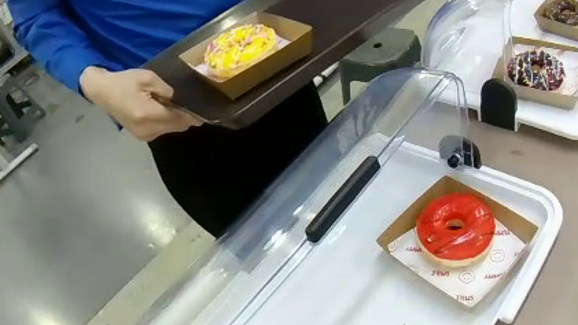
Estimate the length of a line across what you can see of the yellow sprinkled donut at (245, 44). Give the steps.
Actual span ~ 9.1 cm
Opposite edges: (207, 64), (272, 30)
Span in the image = sqrt((272 - 207)**2 + (64 - 30)**2) = 73 px
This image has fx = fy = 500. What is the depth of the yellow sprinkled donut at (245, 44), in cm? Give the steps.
Distance = focal length * actual span / span in the image = 500 * 9.1 / 73 = 62.3 cm
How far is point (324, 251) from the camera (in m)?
0.600
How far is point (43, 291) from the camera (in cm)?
211.4
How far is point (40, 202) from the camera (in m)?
2.623
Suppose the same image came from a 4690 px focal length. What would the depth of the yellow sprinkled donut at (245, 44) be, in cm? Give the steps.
Distance = focal length * actual span / span in the image = 4690 * 9.1 / 73 = 584.6 cm
